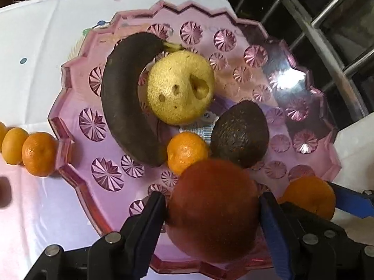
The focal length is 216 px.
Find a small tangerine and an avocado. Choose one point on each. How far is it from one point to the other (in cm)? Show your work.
Small tangerine: pixel (187, 152), depth: about 18.0 cm
Avocado: pixel (240, 135), depth: about 19.1 cm
Difference in the image plane: about 4.8 cm
Depth difference = 19.1 - 18.0 = 1.1 cm
Straight-line distance = sqrt(difference in the image plane^2 + depth difference^2) = sqrt(4.8^2 + 1.1^2) = 4.9 cm
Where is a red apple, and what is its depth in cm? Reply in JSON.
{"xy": [214, 210], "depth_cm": 9.4}
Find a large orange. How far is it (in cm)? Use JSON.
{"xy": [310, 196], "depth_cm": 13.9}
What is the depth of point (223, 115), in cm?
20.5
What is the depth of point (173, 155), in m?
0.183
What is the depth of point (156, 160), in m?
0.180
